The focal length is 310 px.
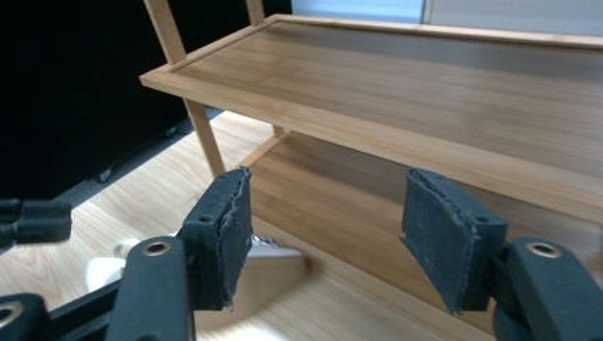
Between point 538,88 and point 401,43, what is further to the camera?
point 401,43

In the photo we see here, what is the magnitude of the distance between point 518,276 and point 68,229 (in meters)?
0.36

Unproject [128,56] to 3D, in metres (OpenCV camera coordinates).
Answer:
(-0.596, -0.395, 1.062)

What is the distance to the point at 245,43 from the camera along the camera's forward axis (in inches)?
15.98

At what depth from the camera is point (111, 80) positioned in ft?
3.44

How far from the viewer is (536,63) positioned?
28.8cm

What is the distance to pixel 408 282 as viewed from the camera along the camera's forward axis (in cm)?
31.0

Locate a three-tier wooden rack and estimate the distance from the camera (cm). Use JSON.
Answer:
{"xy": [427, 78], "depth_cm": 28.4}

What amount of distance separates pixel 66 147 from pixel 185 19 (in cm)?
62.1

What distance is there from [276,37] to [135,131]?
3.186 ft

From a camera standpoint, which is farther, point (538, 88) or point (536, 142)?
point (538, 88)

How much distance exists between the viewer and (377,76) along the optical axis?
0.30 metres

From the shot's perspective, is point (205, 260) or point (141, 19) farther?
point (141, 19)

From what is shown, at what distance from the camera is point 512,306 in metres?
0.06

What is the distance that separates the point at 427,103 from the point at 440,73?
0.06m

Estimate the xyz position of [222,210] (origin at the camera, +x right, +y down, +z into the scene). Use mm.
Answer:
(-19, 10, 75)

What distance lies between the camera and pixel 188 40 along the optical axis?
3.956 ft

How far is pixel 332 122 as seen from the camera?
9.45 inches
